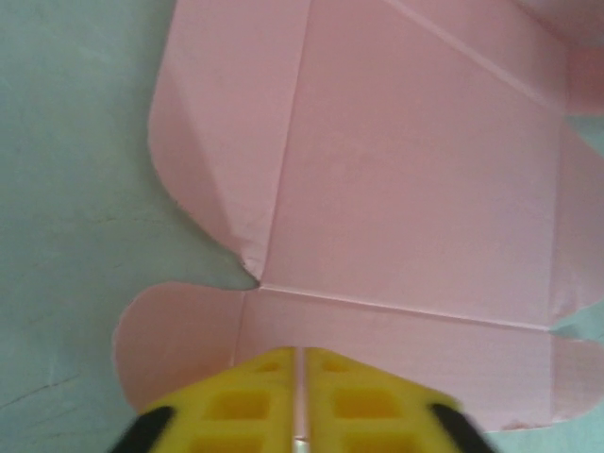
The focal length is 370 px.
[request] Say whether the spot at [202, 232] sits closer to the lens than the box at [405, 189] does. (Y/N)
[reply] Y.
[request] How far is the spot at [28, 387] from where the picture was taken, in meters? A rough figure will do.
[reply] Relative to the camera, the spot at [28, 387] sits at a depth of 0.07 meters.
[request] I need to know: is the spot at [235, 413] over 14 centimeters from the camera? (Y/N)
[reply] N.
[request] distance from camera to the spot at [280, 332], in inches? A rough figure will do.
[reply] The depth of the spot at [280, 332] is 4 inches.
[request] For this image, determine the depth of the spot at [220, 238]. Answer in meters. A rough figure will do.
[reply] Measured from the camera, the spot at [220, 238] is 0.09 meters away.
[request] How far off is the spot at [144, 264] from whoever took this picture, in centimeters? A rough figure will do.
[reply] The spot at [144, 264] sits 8 centimeters from the camera.
